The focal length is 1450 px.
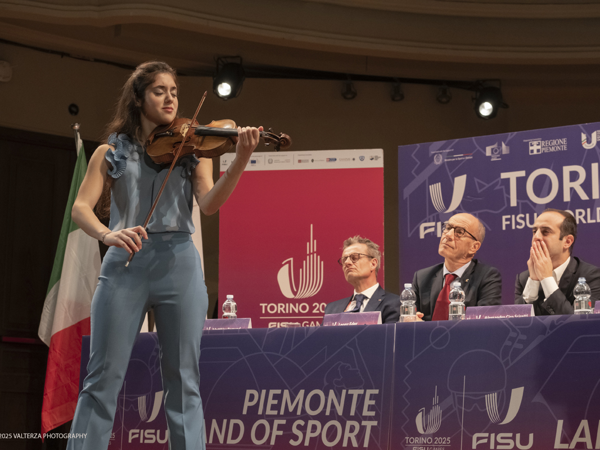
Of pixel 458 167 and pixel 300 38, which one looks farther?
pixel 300 38

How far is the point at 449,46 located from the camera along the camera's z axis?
11848 mm

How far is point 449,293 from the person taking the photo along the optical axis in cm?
701

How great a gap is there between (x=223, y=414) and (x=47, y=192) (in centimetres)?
611

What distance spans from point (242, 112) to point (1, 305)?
3.02 meters

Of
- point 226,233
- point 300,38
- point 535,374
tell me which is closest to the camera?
point 535,374

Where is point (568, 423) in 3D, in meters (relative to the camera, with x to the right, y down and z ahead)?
(0.84, 0.62, 4.49)

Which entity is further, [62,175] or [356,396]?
[62,175]

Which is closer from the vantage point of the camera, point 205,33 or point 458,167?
point 458,167

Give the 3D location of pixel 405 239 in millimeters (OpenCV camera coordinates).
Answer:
(558, 76, 7628)

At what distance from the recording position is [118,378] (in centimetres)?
360

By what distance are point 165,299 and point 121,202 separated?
39 cm

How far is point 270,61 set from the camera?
41.2ft

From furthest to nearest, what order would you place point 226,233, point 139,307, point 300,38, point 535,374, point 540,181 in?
point 300,38 → point 226,233 → point 540,181 → point 535,374 → point 139,307

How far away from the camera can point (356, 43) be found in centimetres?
1157

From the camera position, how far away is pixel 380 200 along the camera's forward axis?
888 centimetres

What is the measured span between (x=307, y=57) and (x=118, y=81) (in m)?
1.63

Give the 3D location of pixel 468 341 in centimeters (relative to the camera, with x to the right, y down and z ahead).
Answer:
(58, 40, 494)

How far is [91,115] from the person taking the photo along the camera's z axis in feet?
39.2

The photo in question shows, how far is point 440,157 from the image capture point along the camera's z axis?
752 centimetres

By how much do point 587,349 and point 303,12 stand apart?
7280 millimetres

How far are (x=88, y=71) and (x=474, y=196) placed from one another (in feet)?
18.4

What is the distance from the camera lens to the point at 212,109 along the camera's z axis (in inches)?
494
